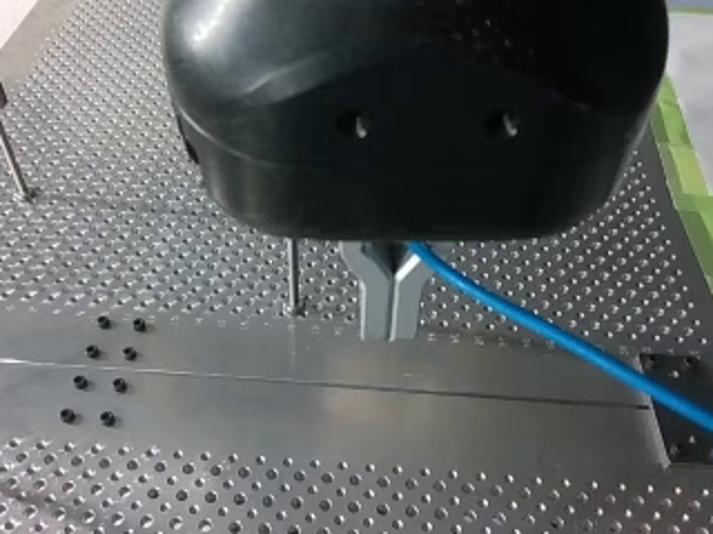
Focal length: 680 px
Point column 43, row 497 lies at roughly 46.1 centimetres from the camera.
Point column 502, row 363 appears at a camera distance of 56.1 centimetres.
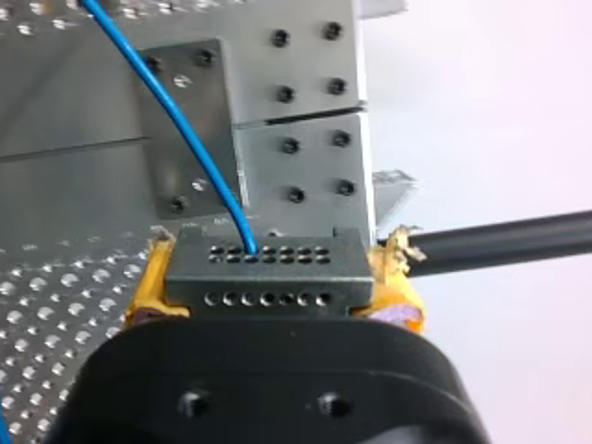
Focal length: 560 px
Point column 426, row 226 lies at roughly 39.4 centimetres from the camera.
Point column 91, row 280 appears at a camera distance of 34.9 centimetres.
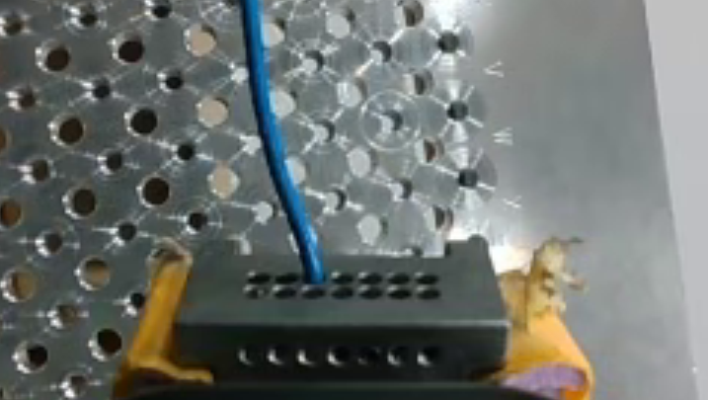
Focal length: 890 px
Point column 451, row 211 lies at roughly 26.9 centimetres from the camera.
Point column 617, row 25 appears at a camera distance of 28.8 centimetres.
